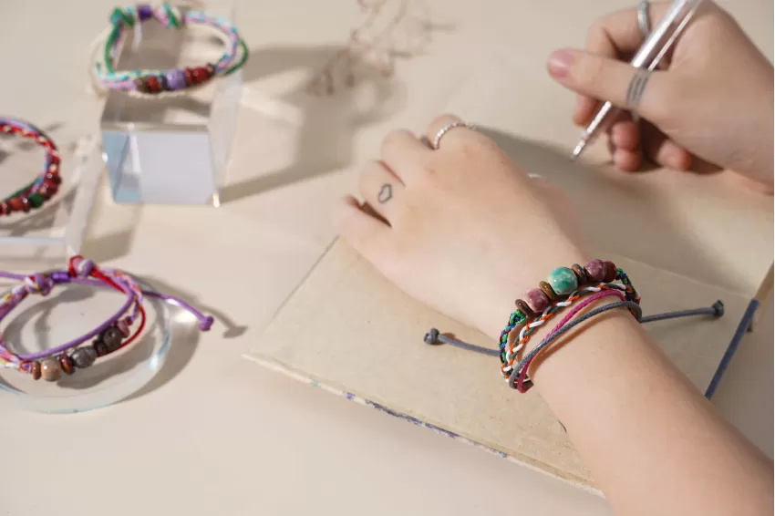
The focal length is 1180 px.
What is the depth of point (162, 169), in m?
0.545
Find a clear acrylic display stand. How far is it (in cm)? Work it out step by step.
Position in the image: (170, 124)
Edge pixels: (158, 202), (201, 7)
Apparent span = √((201 - 158)² + (202 - 7)²) = 200 px
True span ≈ 9.3 cm
Depth = focal length × true span / apparent span = 1180 × 9.3 / 200 = 54.9 cm
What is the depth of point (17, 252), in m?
0.523
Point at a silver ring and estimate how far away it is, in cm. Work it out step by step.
Position in the image: (636, 91)
Edge pixels: (633, 120), (642, 68)
Apparent span = √((642 - 633)² + (120 - 68)²) = 53 px
True span ≈ 2.3 cm
Depth = focal length × true span / apparent span = 1180 × 2.3 / 53 = 51.2 cm
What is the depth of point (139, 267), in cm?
52.2
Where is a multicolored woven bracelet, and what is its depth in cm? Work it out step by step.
Position in the image: (557, 301)
Edge pixels: (499, 341), (614, 264)
Apparent span = √((614 - 499)² + (341 - 264)²) = 138 px
True span ≈ 5.1 cm
Depth = focal length × true span / apparent span = 1180 × 5.1 / 138 = 43.6 cm
